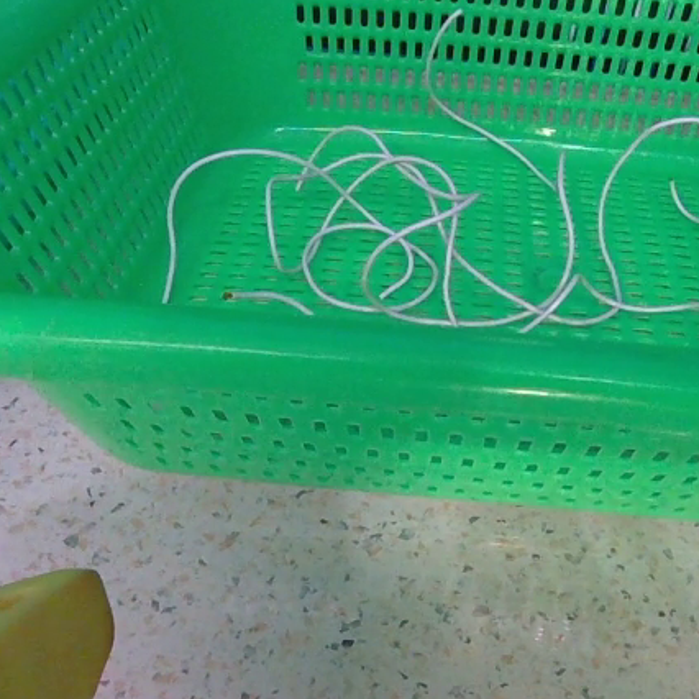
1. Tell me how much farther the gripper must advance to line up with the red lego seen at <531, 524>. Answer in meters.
can't see any red lego
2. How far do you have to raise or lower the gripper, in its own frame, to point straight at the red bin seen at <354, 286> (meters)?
no red bin in view
